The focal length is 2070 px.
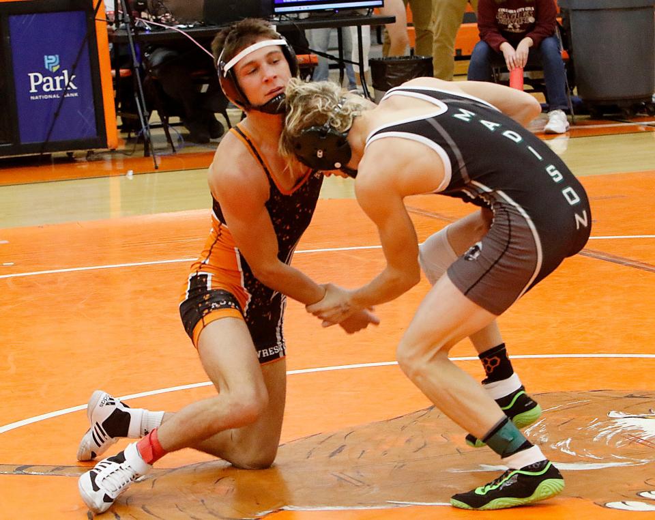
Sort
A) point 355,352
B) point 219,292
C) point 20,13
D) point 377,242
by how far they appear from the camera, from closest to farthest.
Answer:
point 219,292 < point 355,352 < point 377,242 < point 20,13

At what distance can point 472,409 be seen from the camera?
5.41 metres

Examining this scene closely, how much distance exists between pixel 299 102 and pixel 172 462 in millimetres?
1515

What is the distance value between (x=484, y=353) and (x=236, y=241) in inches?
32.4

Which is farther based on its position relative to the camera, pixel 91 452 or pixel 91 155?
pixel 91 155

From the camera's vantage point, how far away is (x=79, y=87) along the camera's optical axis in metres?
17.8

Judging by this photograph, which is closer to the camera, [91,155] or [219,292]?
[219,292]

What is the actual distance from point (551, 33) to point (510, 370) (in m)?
12.6

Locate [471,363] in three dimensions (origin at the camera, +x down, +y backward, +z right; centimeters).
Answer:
(40, -793, 55)

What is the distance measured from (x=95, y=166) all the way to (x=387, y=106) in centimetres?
1300

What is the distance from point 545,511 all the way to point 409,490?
1.84 ft

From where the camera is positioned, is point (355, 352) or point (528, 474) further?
point (355, 352)

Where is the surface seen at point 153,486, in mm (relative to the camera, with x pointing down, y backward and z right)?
(676, -6176, -518)

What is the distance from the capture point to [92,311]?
984 centimetres

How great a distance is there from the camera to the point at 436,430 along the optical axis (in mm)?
6754

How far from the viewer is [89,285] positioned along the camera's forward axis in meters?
10.8

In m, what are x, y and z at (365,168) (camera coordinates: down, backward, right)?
(-0.24, -5.33, 0.10)

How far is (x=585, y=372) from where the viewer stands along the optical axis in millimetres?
7543

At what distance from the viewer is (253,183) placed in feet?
20.1

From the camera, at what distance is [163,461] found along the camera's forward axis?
262 inches

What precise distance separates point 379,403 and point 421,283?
3.26 metres

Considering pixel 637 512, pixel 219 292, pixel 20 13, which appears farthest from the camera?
pixel 20 13

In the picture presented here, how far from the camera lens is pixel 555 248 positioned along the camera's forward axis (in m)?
5.44
